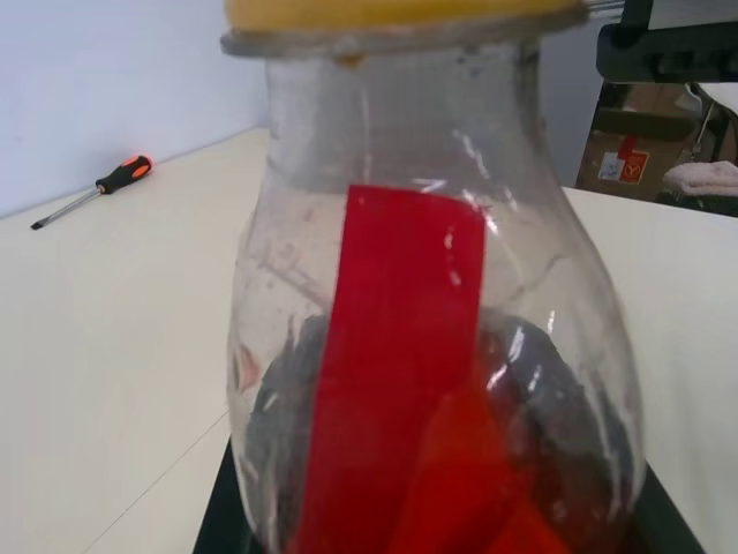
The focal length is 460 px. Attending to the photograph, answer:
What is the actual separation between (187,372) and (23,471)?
0.09 m

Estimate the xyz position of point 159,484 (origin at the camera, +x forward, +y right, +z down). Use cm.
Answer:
(22.6, -10.5, 10.3)

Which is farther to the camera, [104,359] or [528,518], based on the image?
[104,359]

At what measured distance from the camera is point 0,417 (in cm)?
25.6

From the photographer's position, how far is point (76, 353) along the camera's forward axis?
0.991 feet

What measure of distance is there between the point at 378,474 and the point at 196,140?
71.1 centimetres

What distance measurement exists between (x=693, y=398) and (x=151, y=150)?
25.41 inches

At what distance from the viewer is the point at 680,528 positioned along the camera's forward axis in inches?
2.68

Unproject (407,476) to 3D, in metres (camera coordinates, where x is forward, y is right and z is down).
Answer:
(0.049, 0.004, 0.021)

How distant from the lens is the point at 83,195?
0.53 m

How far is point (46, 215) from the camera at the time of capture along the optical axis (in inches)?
19.08

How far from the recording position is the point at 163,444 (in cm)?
24.5

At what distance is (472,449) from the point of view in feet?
0.17

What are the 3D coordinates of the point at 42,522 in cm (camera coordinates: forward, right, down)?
(20.9, -15.2, 11.3)

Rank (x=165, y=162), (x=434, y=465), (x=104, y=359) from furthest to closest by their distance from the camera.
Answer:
(x=165, y=162), (x=104, y=359), (x=434, y=465)

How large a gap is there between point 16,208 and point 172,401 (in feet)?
1.23

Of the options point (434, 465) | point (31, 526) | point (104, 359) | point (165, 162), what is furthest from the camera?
point (165, 162)

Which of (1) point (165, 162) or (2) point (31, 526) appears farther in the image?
(1) point (165, 162)

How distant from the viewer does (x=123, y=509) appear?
21.5 cm

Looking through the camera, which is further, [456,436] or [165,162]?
[165,162]

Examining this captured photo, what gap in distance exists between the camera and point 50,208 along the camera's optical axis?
1.638 feet

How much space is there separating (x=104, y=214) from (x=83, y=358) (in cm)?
24.5

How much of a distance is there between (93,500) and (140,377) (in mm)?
82
